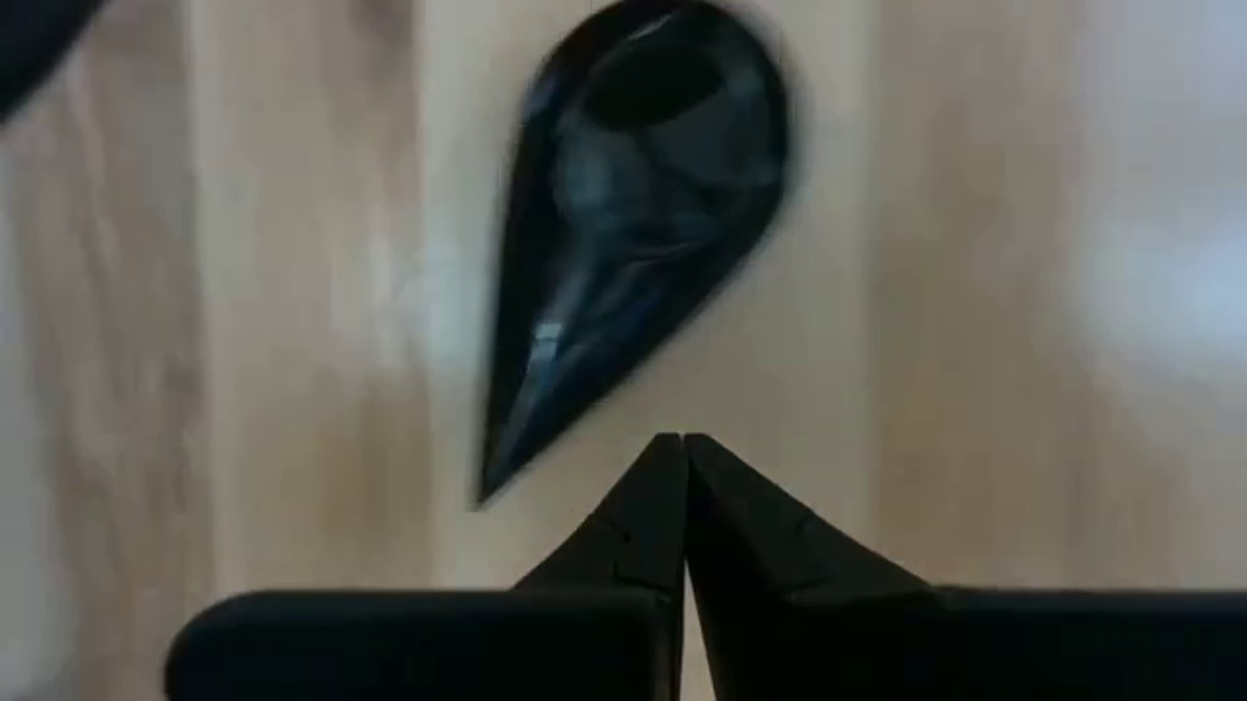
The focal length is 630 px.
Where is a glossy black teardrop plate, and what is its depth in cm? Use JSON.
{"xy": [651, 154], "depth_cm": 10.8}
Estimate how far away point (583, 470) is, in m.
0.130
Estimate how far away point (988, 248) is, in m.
0.132
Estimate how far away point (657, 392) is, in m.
0.130
